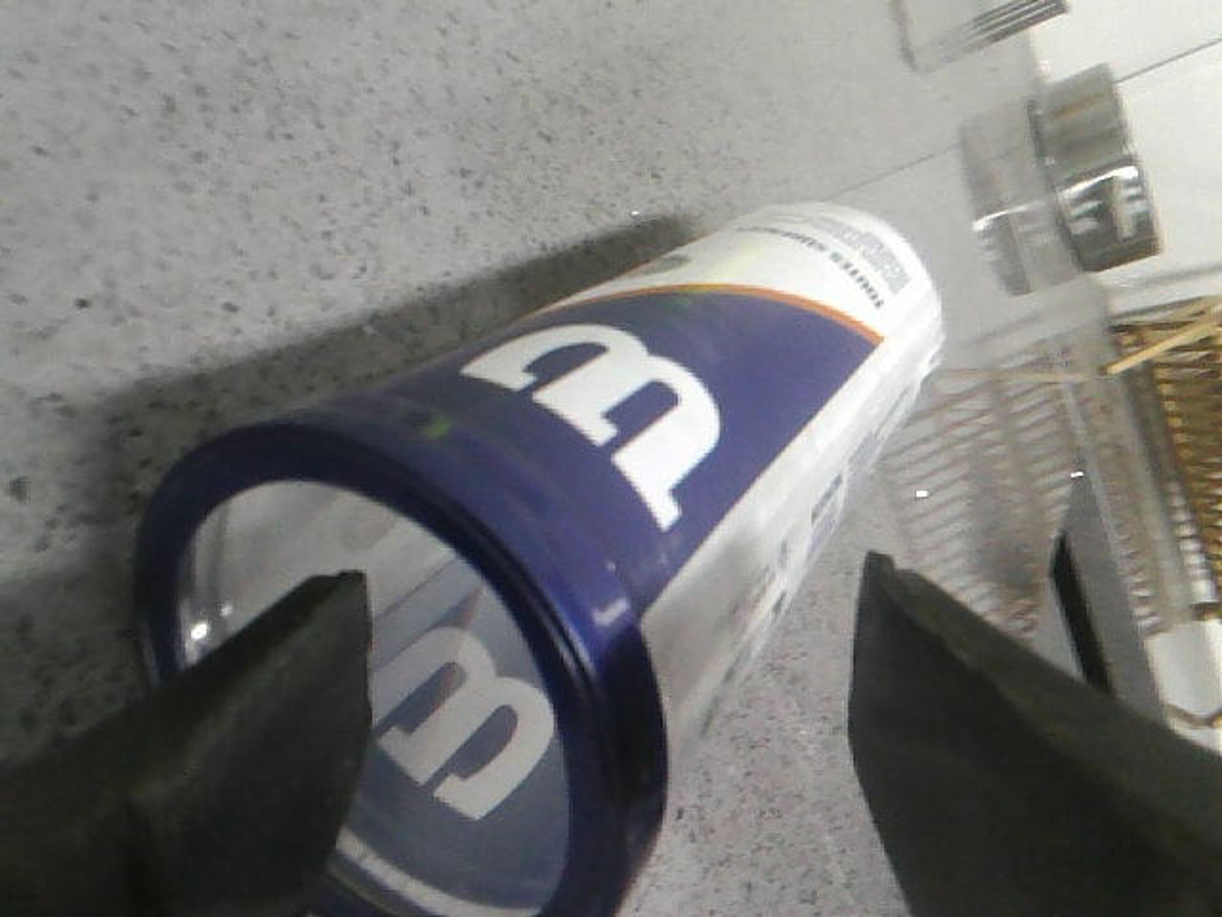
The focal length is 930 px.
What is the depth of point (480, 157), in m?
0.23
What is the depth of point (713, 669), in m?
0.12
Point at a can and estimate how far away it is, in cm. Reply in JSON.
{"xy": [583, 507], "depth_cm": 10.9}
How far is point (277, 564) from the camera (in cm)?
13.7
